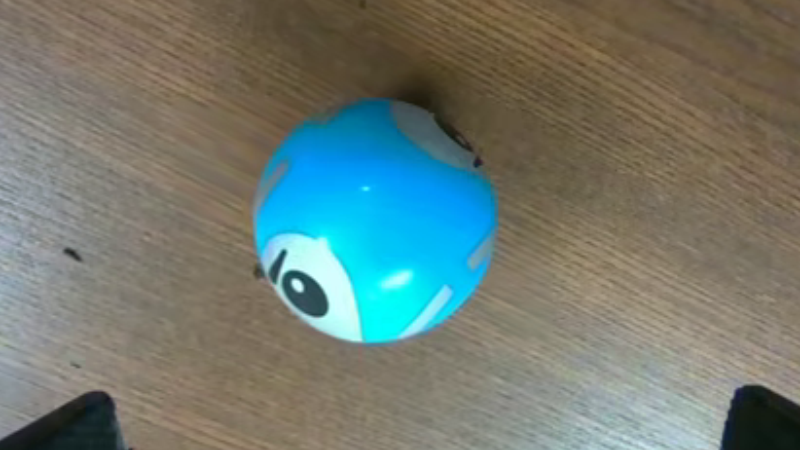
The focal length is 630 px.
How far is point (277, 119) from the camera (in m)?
0.187
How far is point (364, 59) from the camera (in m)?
0.185
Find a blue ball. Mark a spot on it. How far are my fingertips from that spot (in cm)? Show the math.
Where the fingertips would meet: at (424, 424), depth ≈ 9.5 cm
Blue ball: at (372, 219), depth ≈ 13.7 cm
Forward = object depth - fingertip depth = 13.7 - 9.5 = 4.2 cm
Right of the fingertips ≈ -1.2 cm
Down from the fingertips ≈ -3.0 cm
Straight-line distance = sqrt(forward^2 + right^2 + down^2) = sqrt(4.2^2 + (-1.2)^2 + (-3.0)^2) = 5.3 cm
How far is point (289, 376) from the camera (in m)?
0.204
